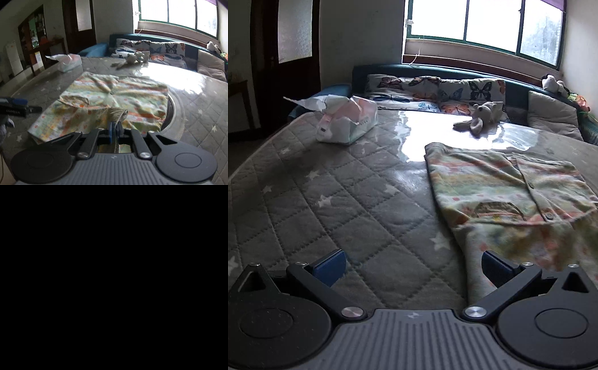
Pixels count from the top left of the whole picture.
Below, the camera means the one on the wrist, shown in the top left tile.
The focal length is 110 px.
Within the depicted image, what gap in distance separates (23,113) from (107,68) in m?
0.394

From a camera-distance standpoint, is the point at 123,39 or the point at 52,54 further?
the point at 52,54

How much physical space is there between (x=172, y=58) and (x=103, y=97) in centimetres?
149.2

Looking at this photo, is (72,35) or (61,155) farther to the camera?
(72,35)

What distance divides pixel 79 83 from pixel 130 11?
1.824 m

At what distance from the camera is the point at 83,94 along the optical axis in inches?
12.67

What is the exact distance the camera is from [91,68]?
1.615ft

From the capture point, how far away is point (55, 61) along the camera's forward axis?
2.677 m

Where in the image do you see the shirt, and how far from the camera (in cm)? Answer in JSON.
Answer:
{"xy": [128, 98], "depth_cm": 30.5}

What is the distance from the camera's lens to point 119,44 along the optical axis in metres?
1.616

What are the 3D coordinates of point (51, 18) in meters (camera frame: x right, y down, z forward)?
(-1.694, -2.148, 1.836)

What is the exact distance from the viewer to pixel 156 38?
1.423 m

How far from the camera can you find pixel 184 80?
14.91 inches

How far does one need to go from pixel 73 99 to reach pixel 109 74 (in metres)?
0.195

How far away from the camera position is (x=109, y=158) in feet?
0.175

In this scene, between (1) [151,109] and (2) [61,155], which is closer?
(2) [61,155]

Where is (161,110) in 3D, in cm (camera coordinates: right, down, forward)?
(12.2, 3.2, 25.0)

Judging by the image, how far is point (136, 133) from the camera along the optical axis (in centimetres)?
8.7
